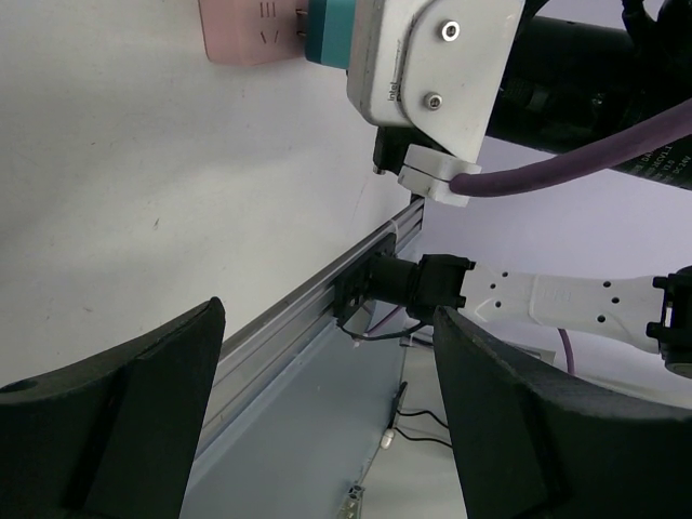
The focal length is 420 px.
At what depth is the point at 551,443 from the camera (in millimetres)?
64

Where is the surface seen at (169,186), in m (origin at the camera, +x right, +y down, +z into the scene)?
(-0.102, -0.044, 0.244)

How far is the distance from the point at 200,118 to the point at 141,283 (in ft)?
0.343

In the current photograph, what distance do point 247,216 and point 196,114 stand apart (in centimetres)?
8.9

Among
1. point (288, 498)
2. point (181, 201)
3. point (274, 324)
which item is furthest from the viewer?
point (288, 498)

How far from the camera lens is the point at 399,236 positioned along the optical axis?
28.28 inches

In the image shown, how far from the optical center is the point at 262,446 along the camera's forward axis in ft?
1.413

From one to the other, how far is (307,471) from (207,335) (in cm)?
51.3

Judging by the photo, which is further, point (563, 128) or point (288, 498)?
point (288, 498)

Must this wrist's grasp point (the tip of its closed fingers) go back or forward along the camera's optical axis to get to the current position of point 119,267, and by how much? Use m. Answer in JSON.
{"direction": "forward", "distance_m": 0.076}

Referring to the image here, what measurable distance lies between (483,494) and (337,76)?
0.384 metres

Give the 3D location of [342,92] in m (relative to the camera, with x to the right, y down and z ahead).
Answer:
(-0.002, -0.168, 0.417)

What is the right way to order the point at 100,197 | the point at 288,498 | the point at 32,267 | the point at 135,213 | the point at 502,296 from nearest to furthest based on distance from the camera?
1. the point at 32,267
2. the point at 100,197
3. the point at 135,213
4. the point at 502,296
5. the point at 288,498

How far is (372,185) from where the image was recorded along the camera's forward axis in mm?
556

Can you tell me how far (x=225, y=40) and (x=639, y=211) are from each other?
27.63 inches

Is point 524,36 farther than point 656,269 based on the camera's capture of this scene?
No

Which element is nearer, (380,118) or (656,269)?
(380,118)

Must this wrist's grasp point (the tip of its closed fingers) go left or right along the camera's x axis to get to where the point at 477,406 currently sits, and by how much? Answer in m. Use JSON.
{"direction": "right", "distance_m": 0.037}

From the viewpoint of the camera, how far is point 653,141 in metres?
0.098

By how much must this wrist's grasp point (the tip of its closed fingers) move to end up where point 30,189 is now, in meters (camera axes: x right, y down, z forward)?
(-0.126, -0.048, 0.027)

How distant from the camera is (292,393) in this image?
46.7 cm

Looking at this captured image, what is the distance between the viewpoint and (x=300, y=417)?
19.90 inches

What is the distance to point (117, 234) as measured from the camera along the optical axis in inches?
8.64

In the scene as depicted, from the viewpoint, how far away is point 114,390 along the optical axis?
0.260 ft

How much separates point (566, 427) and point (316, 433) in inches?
21.82

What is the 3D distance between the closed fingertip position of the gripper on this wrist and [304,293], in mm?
293

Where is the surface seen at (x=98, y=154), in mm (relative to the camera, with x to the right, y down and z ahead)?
(-117, -52, 200)
